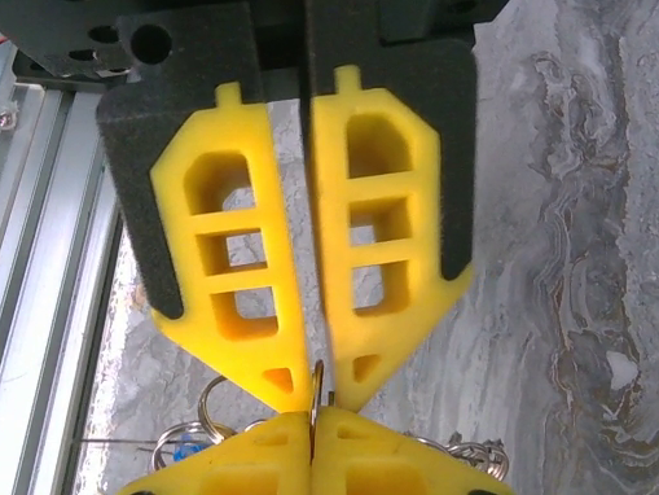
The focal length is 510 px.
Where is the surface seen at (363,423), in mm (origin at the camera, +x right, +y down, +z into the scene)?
(5, 29, 84)

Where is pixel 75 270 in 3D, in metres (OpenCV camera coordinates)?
(-0.144, 0.013, 0.280)

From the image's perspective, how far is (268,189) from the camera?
8.1 centimetres

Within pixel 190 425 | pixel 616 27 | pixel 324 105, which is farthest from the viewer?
pixel 616 27

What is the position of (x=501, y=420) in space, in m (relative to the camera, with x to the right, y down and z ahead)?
(0.093, 0.093, 0.276)

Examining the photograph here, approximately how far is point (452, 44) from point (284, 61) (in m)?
0.044

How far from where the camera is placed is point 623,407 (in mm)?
286

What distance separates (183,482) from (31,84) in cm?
33.4

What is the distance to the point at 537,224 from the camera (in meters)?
0.321

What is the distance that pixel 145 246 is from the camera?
8.1 cm

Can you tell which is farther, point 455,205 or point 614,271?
point 614,271

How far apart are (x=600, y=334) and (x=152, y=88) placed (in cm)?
29.9

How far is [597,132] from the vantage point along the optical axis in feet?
1.152

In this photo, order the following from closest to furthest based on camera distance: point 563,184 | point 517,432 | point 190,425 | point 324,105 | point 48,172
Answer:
point 324,105, point 190,425, point 517,432, point 48,172, point 563,184

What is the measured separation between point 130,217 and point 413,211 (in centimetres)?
4.6

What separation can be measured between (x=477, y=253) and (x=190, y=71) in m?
0.260

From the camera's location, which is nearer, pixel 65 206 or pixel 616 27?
pixel 65 206

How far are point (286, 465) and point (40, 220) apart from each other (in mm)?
275

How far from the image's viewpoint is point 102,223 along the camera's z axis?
29.1cm

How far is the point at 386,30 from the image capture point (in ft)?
0.249

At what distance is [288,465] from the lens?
70 millimetres

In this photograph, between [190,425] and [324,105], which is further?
[190,425]

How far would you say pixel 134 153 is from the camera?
0.251 ft
